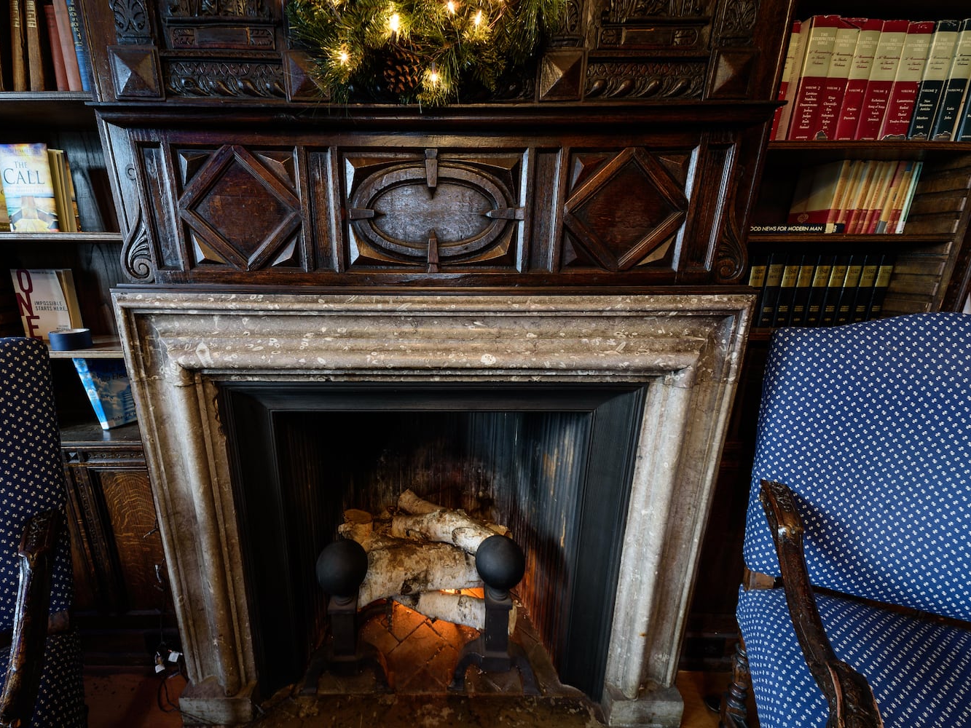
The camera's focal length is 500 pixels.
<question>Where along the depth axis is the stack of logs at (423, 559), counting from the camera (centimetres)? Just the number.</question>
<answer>123.3</answer>
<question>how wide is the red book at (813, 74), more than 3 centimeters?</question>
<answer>yes</answer>
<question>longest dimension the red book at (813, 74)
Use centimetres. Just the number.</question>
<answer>24.6</answer>
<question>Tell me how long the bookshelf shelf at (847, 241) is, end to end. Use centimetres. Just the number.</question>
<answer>41.6</answer>
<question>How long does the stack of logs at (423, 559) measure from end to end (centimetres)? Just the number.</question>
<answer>49.0</answer>
